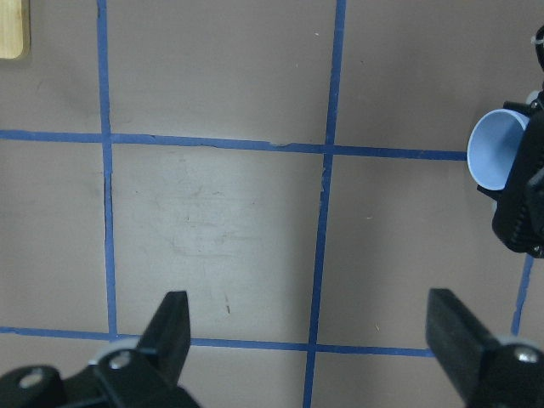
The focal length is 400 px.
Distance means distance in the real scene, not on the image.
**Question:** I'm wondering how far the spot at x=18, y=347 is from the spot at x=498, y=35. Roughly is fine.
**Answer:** roughly 25 in

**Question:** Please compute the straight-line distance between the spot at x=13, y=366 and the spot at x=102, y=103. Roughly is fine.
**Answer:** roughly 14 in

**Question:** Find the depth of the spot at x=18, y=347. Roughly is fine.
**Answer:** roughly 19 in

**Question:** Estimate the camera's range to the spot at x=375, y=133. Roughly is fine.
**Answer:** roughly 17 in

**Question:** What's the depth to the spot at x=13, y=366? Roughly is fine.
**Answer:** roughly 19 in

